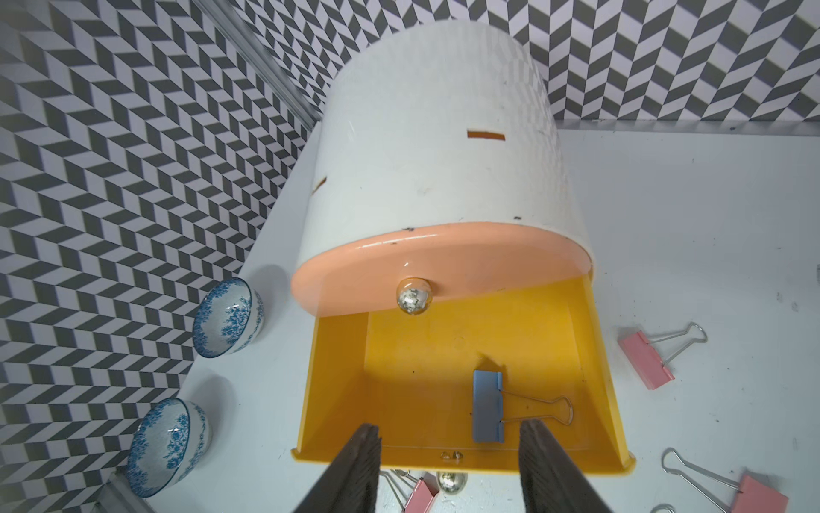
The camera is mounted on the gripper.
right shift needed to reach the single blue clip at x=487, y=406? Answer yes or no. yes
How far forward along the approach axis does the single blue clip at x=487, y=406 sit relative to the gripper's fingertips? 10.8 cm ahead.
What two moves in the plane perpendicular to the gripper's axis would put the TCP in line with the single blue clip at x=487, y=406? It's 4.7 cm to the right and 12.1 cm down.
